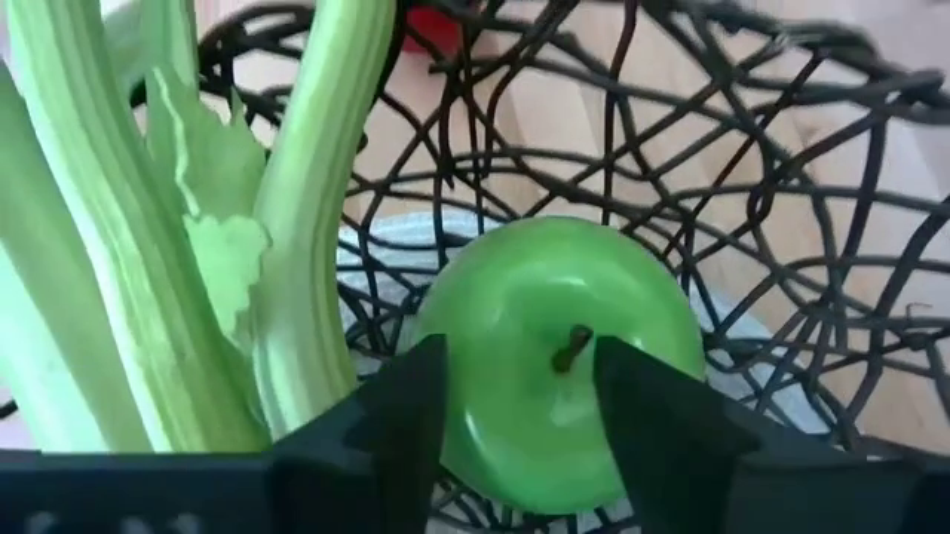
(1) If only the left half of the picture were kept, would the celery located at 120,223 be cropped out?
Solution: no
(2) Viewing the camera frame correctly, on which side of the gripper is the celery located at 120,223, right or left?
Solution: left
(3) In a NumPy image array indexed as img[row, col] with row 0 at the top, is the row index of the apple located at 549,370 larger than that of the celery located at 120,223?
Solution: yes
